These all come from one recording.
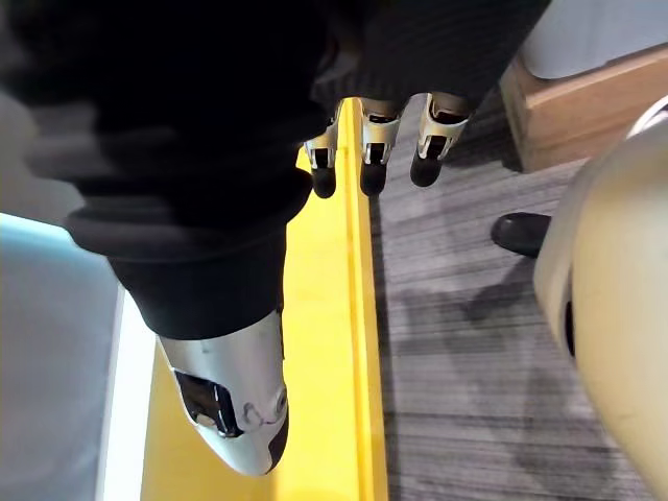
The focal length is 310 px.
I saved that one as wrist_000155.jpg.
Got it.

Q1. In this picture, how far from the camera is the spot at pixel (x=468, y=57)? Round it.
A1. 7 cm

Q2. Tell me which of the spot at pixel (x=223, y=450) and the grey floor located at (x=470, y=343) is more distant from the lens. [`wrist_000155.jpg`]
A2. The grey floor located at (x=470, y=343)

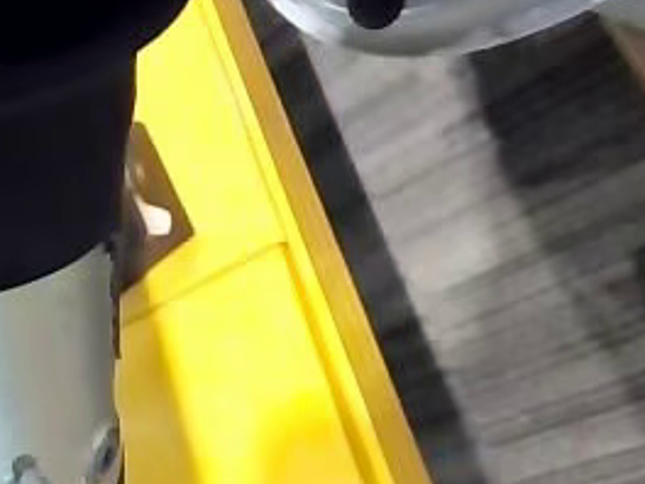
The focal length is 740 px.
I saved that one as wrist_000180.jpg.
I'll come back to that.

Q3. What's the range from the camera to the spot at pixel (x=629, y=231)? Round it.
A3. 61 cm

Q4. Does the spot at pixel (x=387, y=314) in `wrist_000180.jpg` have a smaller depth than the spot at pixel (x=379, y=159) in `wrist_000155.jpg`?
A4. No

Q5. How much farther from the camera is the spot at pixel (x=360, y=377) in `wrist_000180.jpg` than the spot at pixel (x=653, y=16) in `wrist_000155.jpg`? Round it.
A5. 26 cm

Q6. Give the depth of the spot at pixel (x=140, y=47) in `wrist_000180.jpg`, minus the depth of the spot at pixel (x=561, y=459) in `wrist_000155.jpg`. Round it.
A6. -39 cm

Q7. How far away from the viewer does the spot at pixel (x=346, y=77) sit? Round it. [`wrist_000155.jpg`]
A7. 6 cm

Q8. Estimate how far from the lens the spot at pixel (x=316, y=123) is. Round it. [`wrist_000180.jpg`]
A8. 75 cm

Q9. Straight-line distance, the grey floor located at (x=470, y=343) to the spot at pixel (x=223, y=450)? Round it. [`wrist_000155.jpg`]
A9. 56 cm

